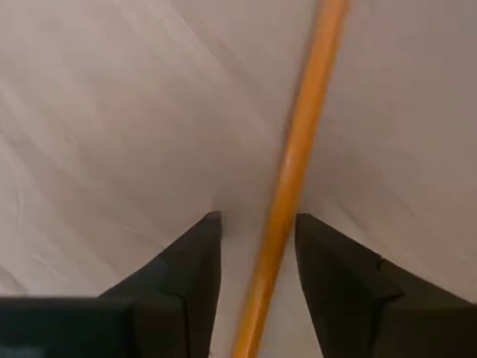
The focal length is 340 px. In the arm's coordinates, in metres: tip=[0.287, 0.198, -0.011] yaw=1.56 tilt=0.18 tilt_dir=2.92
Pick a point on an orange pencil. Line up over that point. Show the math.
Orange pencil: at (296, 165)
Going straight down, the gripper lands at: (259, 227)
Error right in the image ≈ 0.011 m
Error up in the image ≈ 0.020 m
Image right, in the arm's axes = (cos(yaw), sin(yaw)) = (cos(1.56), sin(1.56)) = (0.011, 1.000)
Image up, in the arm's axes = (-sin(yaw), cos(yaw)) = (-1.000, 0.011)
Move = error right × image right + error up × image up = 0.011 × (0.011, 1.000) + 0.020 × (-1.000, 0.011) = (-0.020, 0.011) m
Target = tip + move = (0.287, 0.198) + (-0.020, 0.011) = (0.267, 0.209) m
Distance to move = √((-0.020)² + 0.011²) = 0.023 m
Lined up before the move (within 0.02 m)? 0.023 ≥ 0.02, so no
